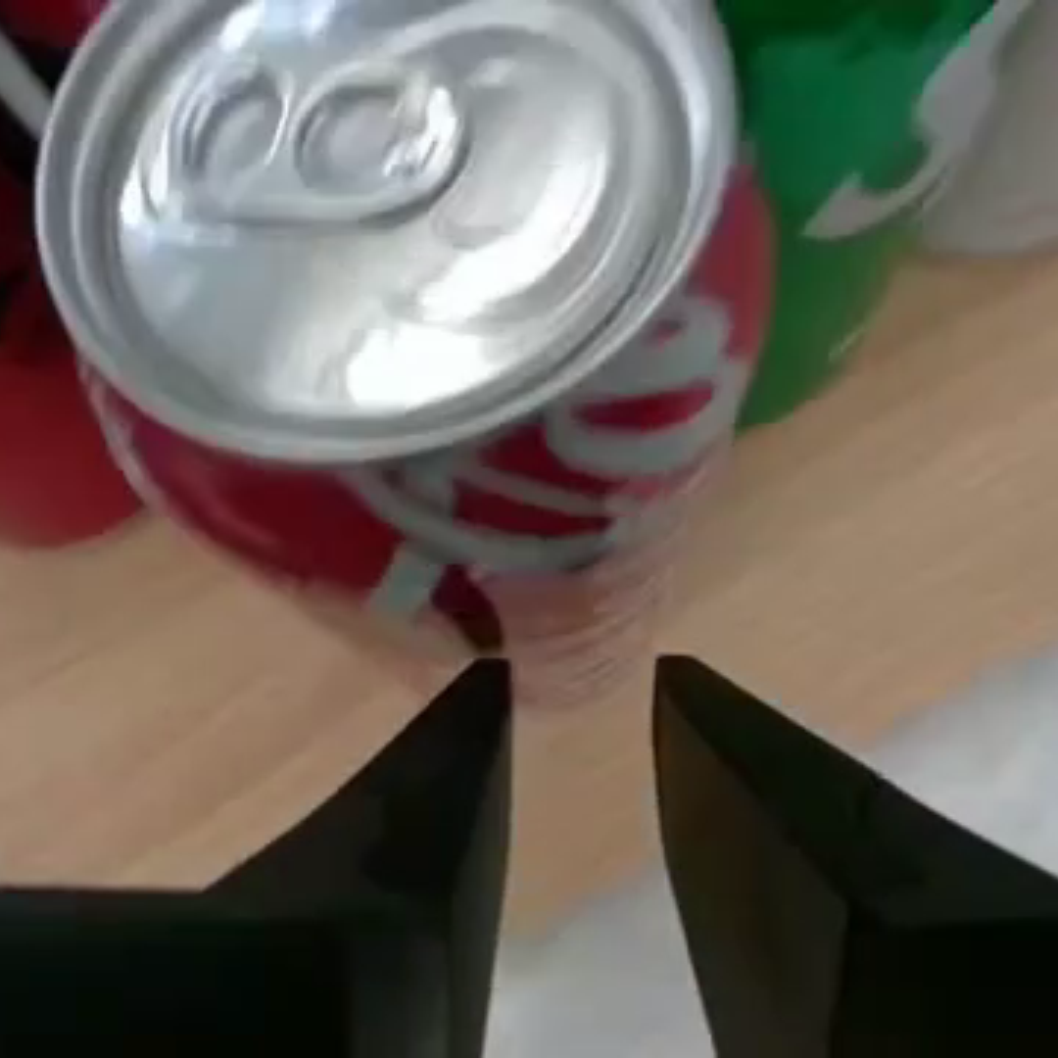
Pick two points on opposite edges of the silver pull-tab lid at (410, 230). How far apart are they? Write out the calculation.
Actual size ≈ 4.8 cm
Edge pixels: (42, 230), (674, 230)
Apparent size = 674 - 42 = 632 px
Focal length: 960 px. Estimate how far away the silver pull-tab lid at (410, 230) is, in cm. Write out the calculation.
Distance from the camera = focal length * actual size / apparent size = 960 * 4.8 / 632 = 7.3 cm
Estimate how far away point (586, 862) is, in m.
0.169
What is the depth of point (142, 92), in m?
0.074
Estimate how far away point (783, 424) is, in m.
0.186
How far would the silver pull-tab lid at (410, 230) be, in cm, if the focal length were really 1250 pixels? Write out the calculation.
Distance from the camera = focal length * actual size / apparent size = 1250 * 4.8 / 632 = 9.5 cm
